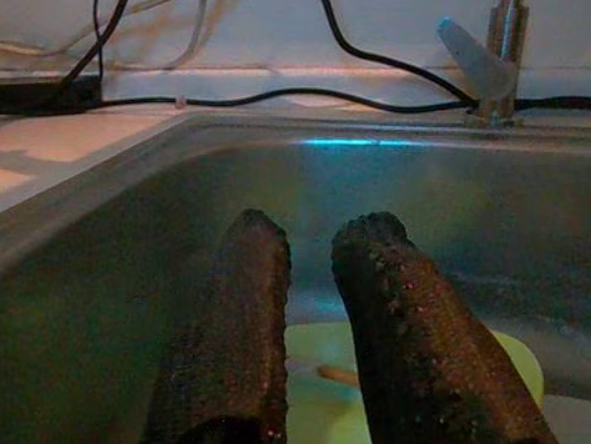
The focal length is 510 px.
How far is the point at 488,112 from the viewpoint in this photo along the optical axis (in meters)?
0.389

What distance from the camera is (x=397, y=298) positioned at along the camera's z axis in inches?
2.88

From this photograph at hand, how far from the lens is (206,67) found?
50.2 centimetres

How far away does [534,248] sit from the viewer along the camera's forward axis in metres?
0.383

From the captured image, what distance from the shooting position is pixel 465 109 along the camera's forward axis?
0.431 m

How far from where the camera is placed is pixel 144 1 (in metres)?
0.467

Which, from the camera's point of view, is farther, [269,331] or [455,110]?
[455,110]

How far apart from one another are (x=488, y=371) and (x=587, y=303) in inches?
14.82

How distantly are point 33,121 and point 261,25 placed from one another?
0.788 ft

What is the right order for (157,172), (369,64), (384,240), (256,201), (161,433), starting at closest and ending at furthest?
1. (161,433)
2. (384,240)
3. (157,172)
4. (256,201)
5. (369,64)

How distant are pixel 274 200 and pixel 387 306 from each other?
1.089 ft

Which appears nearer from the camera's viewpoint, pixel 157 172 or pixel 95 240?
pixel 95 240

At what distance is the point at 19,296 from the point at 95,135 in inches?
8.90

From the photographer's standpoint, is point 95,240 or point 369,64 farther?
point 369,64

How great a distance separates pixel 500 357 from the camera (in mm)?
65

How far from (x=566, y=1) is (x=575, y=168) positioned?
5.72 inches

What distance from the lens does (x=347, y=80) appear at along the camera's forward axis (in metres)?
0.458

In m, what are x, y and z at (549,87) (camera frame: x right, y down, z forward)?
(0.212, -0.113, 0.426)

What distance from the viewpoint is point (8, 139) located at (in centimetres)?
42.0

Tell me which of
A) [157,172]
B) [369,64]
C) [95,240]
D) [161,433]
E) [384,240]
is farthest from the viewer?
[369,64]

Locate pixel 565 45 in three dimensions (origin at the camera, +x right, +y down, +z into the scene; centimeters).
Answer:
(22.1, -14.5, 41.6)

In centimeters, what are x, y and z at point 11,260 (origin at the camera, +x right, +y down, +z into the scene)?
(-13.2, 1.8, 22.6)

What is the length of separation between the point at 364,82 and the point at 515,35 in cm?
12.9
